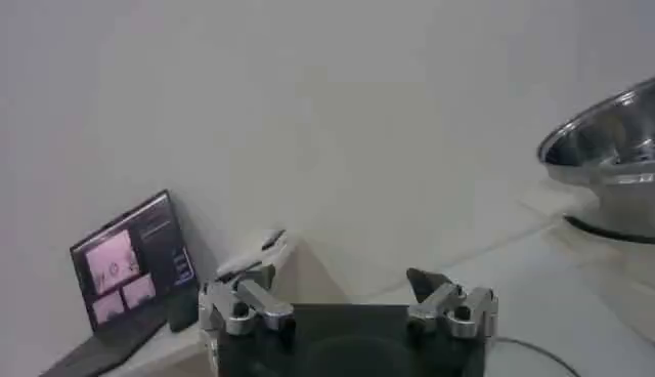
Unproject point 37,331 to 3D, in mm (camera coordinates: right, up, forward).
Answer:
(-974, -462, 1125)

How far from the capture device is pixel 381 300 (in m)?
0.745

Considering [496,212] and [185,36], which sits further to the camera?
[185,36]

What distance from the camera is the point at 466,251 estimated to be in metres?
0.713

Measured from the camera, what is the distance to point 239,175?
0.820m

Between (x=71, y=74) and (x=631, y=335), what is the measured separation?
1.233m

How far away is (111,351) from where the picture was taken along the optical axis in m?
0.665

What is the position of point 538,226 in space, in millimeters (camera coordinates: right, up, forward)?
(419, -67, 668)

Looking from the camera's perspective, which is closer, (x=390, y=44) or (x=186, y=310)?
(x=186, y=310)

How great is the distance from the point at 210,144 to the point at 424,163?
505 mm

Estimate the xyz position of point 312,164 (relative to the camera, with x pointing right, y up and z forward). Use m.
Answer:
(-0.035, 0.065, 0.765)

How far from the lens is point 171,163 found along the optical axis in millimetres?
862

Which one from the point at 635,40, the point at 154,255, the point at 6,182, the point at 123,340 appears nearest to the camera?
the point at 635,40

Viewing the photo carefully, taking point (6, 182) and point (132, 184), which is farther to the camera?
point (6, 182)

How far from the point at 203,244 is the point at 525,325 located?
738 millimetres

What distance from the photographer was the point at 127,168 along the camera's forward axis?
900 millimetres

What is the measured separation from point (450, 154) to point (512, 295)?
286 mm

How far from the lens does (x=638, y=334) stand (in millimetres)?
379

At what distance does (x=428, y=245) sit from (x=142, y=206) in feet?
2.401

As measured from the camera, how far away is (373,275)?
30.71 inches

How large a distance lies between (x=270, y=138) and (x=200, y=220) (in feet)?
0.976

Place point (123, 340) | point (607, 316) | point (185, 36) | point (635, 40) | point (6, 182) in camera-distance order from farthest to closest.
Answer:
point (6, 182), point (185, 36), point (123, 340), point (635, 40), point (607, 316)

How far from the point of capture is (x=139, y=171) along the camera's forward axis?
893 mm
